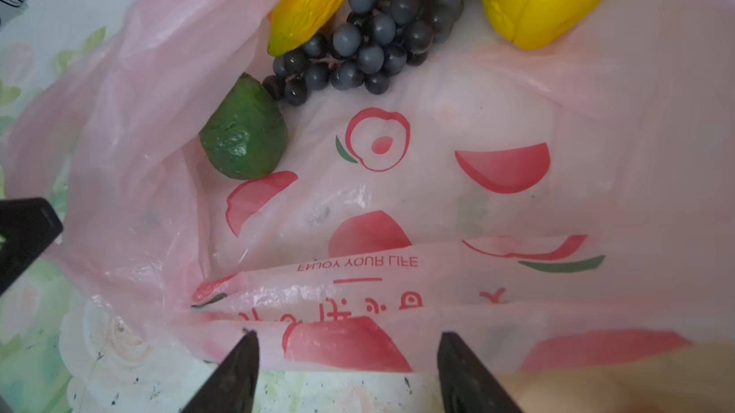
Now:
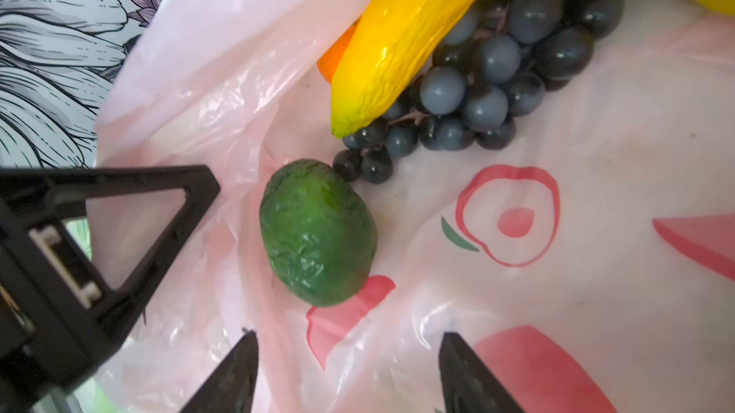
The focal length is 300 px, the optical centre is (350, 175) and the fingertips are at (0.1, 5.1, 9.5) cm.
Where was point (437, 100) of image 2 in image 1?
[343, 44]
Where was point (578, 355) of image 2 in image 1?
[405, 229]
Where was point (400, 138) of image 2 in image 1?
[316, 74]
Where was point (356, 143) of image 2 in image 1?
[284, 70]
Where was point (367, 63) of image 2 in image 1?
out of view
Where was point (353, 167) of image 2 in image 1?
[278, 89]
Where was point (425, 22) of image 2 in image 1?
out of view
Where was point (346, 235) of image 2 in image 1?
[266, 122]
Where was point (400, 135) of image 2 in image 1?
[317, 72]
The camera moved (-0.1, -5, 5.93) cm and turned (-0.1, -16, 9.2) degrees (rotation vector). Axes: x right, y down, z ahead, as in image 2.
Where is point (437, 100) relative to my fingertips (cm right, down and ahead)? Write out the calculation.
In image 1: (343, 44)
Lens distortion: small, but non-square pixels can throw off triangulation
Depth by eye ≈ 12.8 cm
Right of the camera ≈ 3.8 cm
Down from the camera ≈ -3.0 cm
Offset = (right, down, depth) - fingertips = (3.8, -3.0, 12.8) - (0.1, 5.1, 9.5) = (3.7, -8.1, 3.3) cm
If I closed now, would that point be between the fingertips? no
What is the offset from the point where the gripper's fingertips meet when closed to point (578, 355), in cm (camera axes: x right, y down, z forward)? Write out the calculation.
In image 1: (405, 229)
Lens distortion: small
Corrected for the turn = (405, 229) rotated by (0.1, 16, -9.2) degrees = (508, 216)
Disparity in y = 216 - 355 = -139 px
Pixels from centre = 216 - 175 = 41 px
Depth = (focal length · move down - pixels from centre · move ahead) / disparity = (300 · (-5) - 41 · 5.93) / (-139) = (-1500 - 243.13) / (-139) = -1743.13 / (-139) = 12.5 cm
Right of the camera ≈ 9.6 cm
Down from the camera ≈ 7.0 cm
Offset = (right, down, depth) - fingertips = (9.6, 7.0, 12.5) - (0.1, 5.1, 9.5) = (9.5, 1.9, 3.0) cm
If I closed now, would that point be between the fingertips? no
